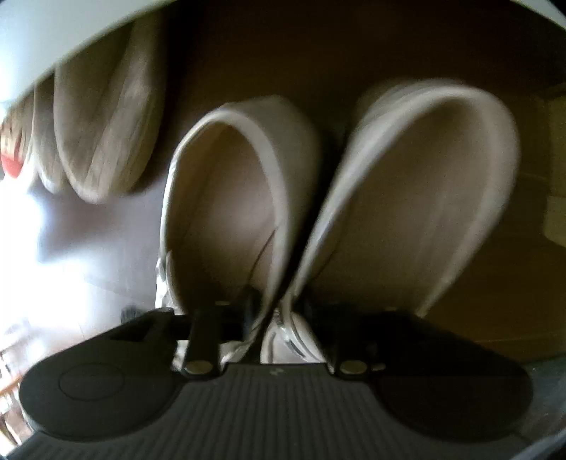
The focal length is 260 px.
Query: distance from camera to the spot at pixel 118,242, in centimetres? Answer in JSON.
Result: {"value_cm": 19.0}
Query: I'd like the distance from the camera to the spot at pixel 82,330. Give it in centimetres. Answer in JSON.
Result: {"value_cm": 25.6}
Query: how far between the spot at pixel 126,227 and the spot at pixel 82,330
Give it in centimetres. Answer in JSON.
Result: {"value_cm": 20.2}
Query: How far off is the spot at pixel 126,227 from whoever took this picture, in centimetres? Answer in JSON.
Result: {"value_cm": 18.4}
Query: Distance from camera: which is greater, the spot at pixel 88,303 or the spot at pixel 114,262? Answer in JSON.
Result: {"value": "spot at pixel 88,303"}
Query: Is the spot at pixel 88,234 or the spot at pixel 92,134 the nearer one? Answer in JSON.
Result: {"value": "spot at pixel 92,134"}
Query: Measure the straight-line distance from the spot at pixel 88,303 to the spot at pixel 118,242. Give it in centimetres. Answer in JSON.
Result: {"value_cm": 11.5}
